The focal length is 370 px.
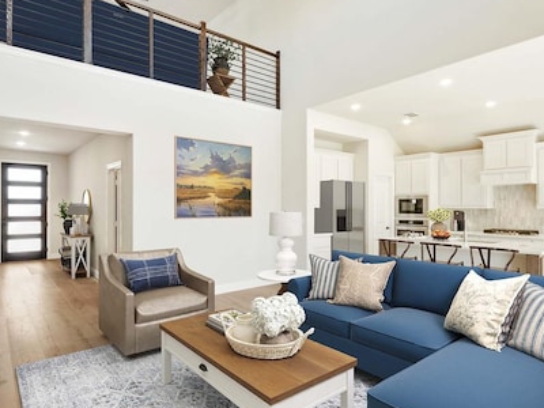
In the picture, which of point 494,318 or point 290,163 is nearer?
point 494,318

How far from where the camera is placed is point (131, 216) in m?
4.88

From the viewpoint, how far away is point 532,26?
10.2 ft

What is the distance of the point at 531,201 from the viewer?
581cm

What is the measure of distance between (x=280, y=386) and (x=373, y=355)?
105cm

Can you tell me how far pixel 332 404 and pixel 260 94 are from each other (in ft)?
17.8

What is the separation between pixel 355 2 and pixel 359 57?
0.77 metres

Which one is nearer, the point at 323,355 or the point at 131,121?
the point at 323,355

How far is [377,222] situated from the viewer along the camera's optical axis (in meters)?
6.70

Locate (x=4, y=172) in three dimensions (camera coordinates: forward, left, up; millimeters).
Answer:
(9007, 5999, 721)

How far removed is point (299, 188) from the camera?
5.71 meters

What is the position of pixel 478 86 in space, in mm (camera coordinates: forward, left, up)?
(4390, -2594, 1472)

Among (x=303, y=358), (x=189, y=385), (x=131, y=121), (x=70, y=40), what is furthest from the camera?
(x=70, y=40)

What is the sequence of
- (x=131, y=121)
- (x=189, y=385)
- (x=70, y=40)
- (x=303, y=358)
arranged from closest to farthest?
(x=303, y=358) < (x=189, y=385) < (x=131, y=121) < (x=70, y=40)

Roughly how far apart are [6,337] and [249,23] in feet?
20.2

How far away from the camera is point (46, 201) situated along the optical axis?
31.0 ft

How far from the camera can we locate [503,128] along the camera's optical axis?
583cm

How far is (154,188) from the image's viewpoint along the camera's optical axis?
4.99 meters

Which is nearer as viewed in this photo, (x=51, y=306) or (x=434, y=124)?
(x=51, y=306)

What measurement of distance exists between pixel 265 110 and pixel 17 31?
137 inches

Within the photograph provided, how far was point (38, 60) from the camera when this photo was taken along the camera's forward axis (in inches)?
165

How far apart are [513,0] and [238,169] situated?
3902 mm

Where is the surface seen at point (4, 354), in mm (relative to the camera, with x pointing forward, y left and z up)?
(3415, 2281, -1301)
